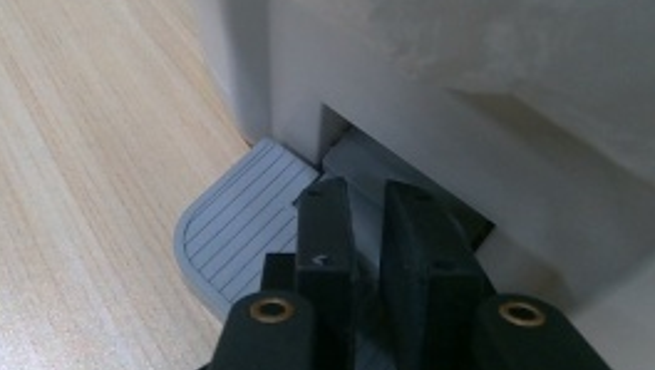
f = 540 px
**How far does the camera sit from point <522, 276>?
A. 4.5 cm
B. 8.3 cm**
B

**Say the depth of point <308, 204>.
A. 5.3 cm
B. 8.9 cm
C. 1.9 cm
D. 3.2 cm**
B

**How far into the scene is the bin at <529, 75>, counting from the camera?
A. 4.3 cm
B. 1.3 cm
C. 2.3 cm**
A

